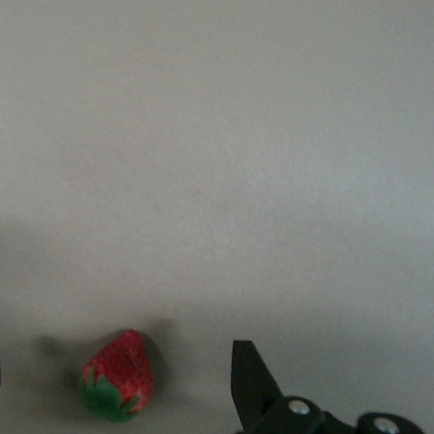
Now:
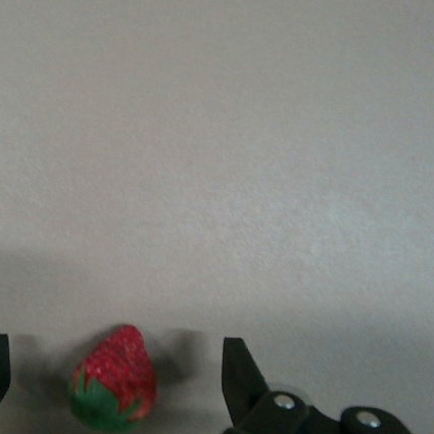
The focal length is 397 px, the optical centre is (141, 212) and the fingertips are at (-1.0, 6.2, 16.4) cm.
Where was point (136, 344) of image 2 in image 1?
[139, 348]
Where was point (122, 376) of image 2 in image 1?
[126, 375]
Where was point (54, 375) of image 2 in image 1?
[63, 365]
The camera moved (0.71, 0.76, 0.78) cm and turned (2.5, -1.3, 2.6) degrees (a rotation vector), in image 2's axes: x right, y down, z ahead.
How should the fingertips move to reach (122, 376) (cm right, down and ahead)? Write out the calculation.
Same point in image 1: (126, 375)
Lens distortion: small
Corrected for the turn = (126, 375) rotated by (-2.5, 1.3, -2.6) degrees = (143, 396)
Parallax in x = 143 - 122 = 21 px
Pixels from centre = 143 - 141 = 2 px
Depth = (focal length * move right - pixels from centre * move ahead) / parallax = (397 * 0.71 - 2 * 0.78) / 21 = (281.87 - 1.56) / 21 = 280.31 / 21 = 13.3 cm
Right of the camera = (x - centre x) * depth / focal length = (122 - 141) * 13.3 / 397 = -0.6 cm
Down from the camera = (y - centre y) * depth / focal length = (376 - 212) * 13.3 / 397 = 5.5 cm
Offset = (right, down, depth) - fingertips = (-0.6, 5.5, 13.3) - (-1.0, 6.2, 16.4) = (0.4, -0.7, -3.1) cm
Would the fingertips close on that exact spot? maybe
